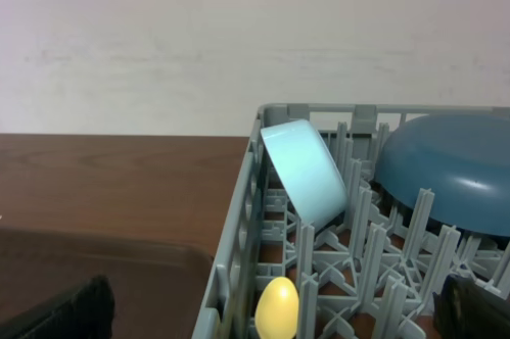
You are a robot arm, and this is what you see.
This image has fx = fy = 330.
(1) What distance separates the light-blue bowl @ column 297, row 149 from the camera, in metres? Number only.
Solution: 0.293
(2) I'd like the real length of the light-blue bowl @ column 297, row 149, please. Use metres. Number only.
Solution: 0.099
